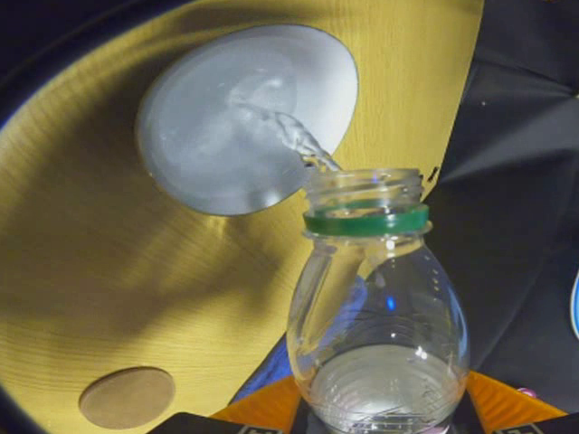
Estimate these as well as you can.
The spot at pixel column 346, row 385 closer than 3.2 cm to the lens?
Answer:
nope
The spot at pixel column 320, row 225 closer than 10 cm to the lens?
Answer:
yep
The spot at pixel column 223, row 292 closer than 10 cm to the lens?
Answer:
nope
The spot at pixel column 484, row 287 closer than 80 cm to the lens?
Answer:
yep
The spot at pixel column 298, row 424 closer than 4 cm to the lens?
Answer:
nope
The spot at pixel column 271, row 400 closer than 20 cm to the lens?
Answer:
yep
Compute the depth of the spot at pixel column 576, row 124 in camera coordinates.
Answer:
31.0 cm
